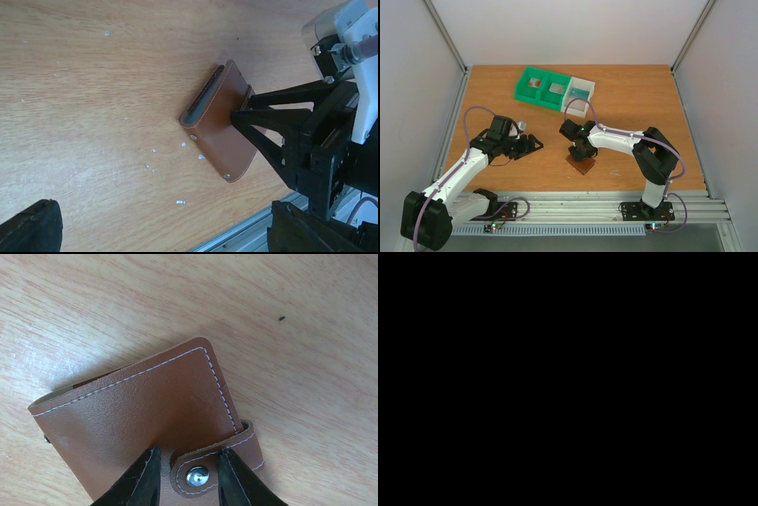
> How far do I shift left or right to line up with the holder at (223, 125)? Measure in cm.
Probably 5 cm right.
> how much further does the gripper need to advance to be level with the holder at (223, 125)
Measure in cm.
That'd be 17 cm.
